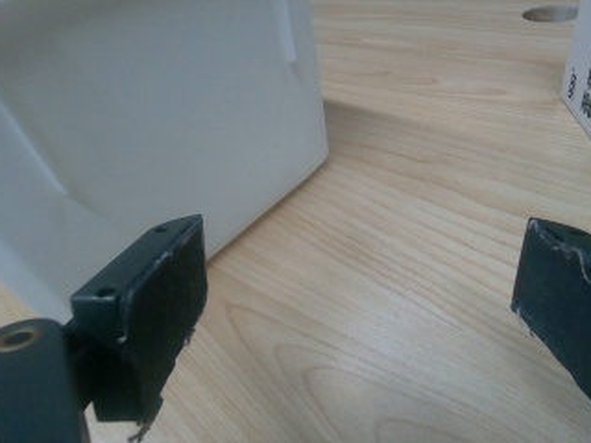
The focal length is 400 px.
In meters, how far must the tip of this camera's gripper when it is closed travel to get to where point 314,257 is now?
0.066

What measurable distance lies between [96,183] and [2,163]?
26mm

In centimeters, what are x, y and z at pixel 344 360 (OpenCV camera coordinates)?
(1.7, 4.8, 13.7)

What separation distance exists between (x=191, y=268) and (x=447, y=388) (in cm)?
8.9

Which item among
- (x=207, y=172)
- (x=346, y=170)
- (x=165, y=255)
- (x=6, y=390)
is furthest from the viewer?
(x=346, y=170)

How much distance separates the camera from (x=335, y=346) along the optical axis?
0.142 m

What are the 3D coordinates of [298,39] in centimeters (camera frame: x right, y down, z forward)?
(0.1, -7.7, 16.9)

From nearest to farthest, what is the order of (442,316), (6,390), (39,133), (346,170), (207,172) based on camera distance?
1. (6,390)
2. (39,133)
3. (442,316)
4. (207,172)
5. (346,170)

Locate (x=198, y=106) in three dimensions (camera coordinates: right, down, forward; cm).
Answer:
(-3.5, -4.2, 14.8)

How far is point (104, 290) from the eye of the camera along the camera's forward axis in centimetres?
6.7

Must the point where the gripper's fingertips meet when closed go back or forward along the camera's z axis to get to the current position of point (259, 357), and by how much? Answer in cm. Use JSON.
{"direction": "forward", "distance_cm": 3.4}

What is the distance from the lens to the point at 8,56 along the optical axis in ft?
0.334

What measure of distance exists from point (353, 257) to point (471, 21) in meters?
0.320

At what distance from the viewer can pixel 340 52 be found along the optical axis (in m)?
0.365

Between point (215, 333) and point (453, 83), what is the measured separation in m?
0.234

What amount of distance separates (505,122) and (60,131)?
0.733 ft

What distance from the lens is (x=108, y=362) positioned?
0.222 feet

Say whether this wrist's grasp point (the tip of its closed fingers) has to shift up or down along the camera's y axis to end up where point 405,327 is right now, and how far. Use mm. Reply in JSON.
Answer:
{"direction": "down", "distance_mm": 30}

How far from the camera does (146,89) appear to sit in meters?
0.132

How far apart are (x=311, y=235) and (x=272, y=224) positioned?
2.2 centimetres

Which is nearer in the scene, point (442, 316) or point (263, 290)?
point (442, 316)

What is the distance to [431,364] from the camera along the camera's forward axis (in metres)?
0.130

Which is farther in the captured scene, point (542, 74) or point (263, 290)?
point (542, 74)

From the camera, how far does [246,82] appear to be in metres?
0.161

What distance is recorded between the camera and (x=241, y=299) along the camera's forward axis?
0.167m

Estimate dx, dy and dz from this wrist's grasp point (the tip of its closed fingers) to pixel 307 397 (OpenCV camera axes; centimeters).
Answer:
(-1.2, 4.9, 1.9)

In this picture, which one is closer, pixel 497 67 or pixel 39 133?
pixel 39 133
